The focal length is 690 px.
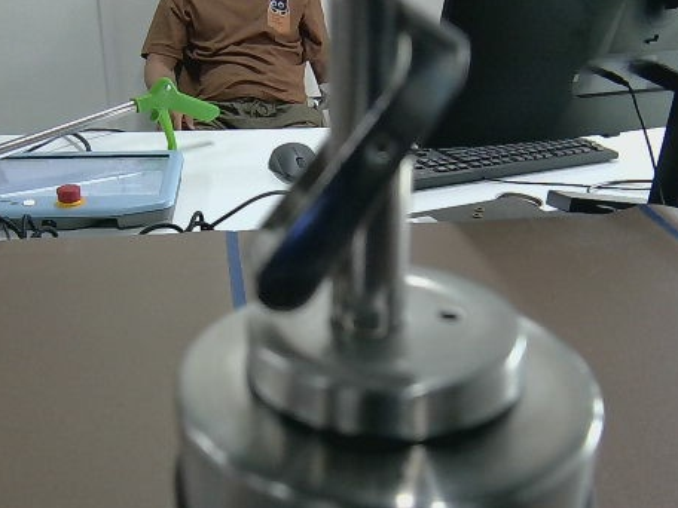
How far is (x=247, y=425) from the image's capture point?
15.6cm

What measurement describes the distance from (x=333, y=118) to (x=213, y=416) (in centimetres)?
7.5

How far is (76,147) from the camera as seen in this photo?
3.460 feet

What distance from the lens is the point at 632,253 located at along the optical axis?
23.98 inches

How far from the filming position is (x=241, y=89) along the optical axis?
2.020 meters

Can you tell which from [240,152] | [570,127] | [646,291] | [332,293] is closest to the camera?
[332,293]

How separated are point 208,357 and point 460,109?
600 millimetres

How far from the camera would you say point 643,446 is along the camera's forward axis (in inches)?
15.04

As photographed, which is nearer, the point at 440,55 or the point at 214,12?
the point at 440,55

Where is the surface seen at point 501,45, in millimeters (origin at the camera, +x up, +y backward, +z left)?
(210, -710, -163)

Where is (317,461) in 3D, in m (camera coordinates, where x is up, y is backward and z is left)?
(-0.045, -0.147, 0.005)

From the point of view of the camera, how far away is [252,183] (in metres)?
1.016

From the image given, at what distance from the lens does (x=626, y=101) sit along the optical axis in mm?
823

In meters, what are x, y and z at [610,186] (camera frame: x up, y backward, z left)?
(0.102, -1.074, -0.410)

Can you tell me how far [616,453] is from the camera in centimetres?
37.6

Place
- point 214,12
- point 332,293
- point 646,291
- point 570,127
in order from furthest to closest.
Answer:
point 214,12 → point 570,127 → point 646,291 → point 332,293

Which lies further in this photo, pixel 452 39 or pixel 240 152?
pixel 240 152

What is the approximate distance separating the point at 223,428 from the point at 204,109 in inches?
41.29

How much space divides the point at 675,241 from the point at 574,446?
0.540 meters

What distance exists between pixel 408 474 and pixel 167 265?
429 millimetres

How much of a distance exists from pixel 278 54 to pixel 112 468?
74.16 inches

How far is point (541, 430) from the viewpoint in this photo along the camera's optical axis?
0.160 meters

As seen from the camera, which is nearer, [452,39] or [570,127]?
[452,39]
